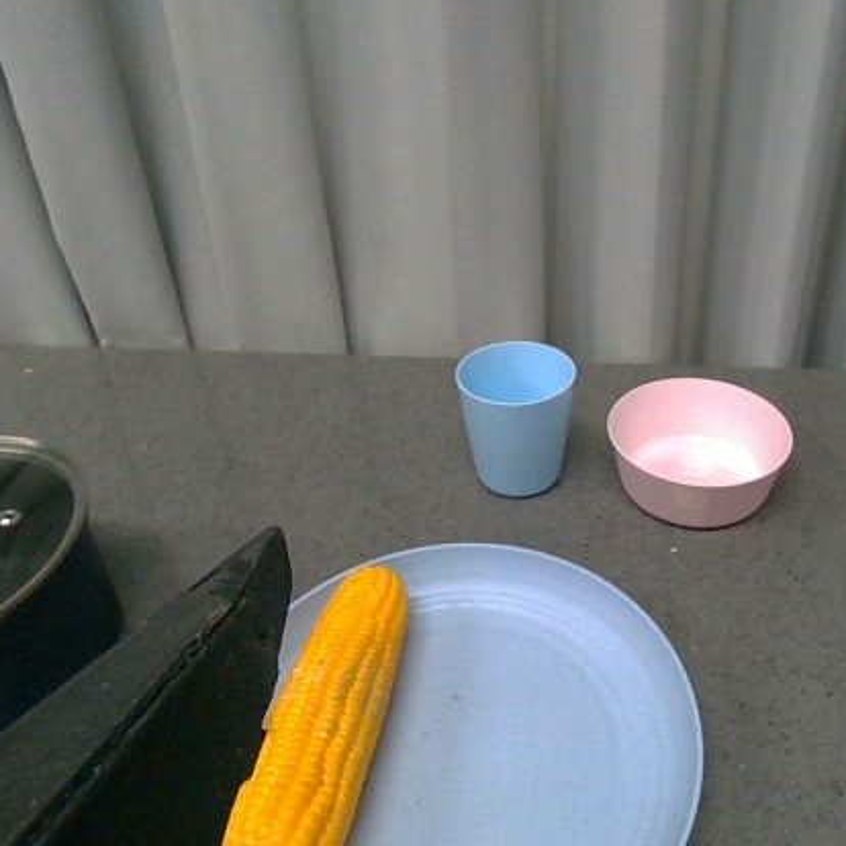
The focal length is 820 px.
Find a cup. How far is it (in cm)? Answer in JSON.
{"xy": [513, 413], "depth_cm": 49.4}
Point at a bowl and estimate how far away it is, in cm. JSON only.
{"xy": [699, 448], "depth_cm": 57.6}
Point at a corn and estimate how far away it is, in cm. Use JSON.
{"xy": [325, 703], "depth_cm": 34.5}
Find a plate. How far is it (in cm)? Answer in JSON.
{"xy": [520, 703], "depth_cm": 39.7}
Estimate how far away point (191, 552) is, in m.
0.502
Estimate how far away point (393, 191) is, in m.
0.634
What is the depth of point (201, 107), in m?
0.587
